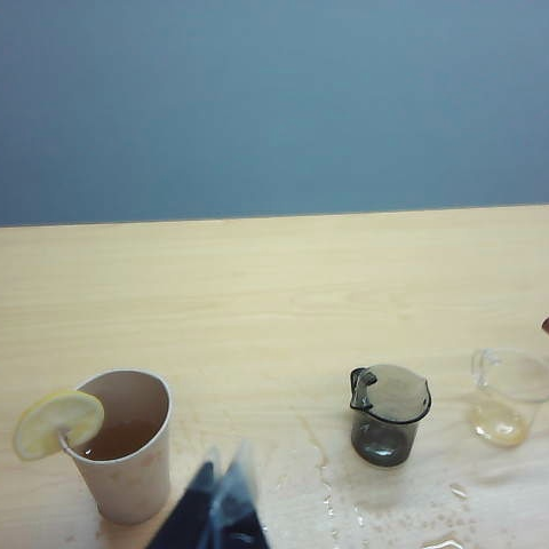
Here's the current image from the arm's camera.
What lateral offset separates the paper cup from the gripper's fingertips? A rough figure will do. Close to 8 centimeters left.
How far does the lemon slice sit from the gripper fingertips? A rough figure will do. Close to 27 centimeters.
How far forward must the end effector still travel before its fingertips draw even with the paper cup? A rough figure will do. 16 centimeters ahead.
